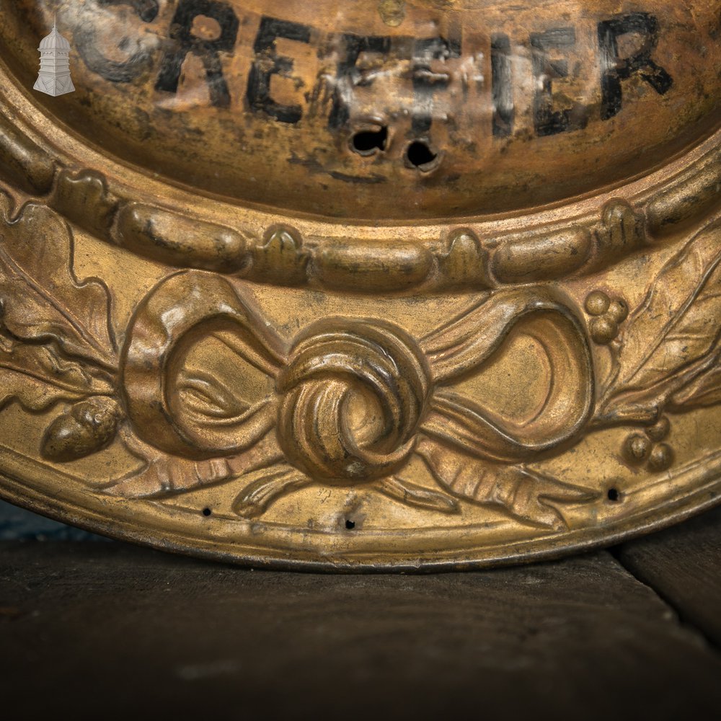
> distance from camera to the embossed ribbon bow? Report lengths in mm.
255
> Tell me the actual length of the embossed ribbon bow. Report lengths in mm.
87
